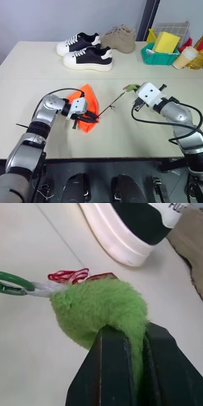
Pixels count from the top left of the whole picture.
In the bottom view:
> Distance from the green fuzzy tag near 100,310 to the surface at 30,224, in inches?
8.3 inches.
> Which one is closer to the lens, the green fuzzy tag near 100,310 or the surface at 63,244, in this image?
The green fuzzy tag near 100,310.
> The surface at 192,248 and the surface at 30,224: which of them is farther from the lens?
The surface at 192,248.
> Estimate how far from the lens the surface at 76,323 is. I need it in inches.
3.8 inches.
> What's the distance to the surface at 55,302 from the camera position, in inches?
4.1 inches.
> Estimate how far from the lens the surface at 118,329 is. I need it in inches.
3.2 inches.
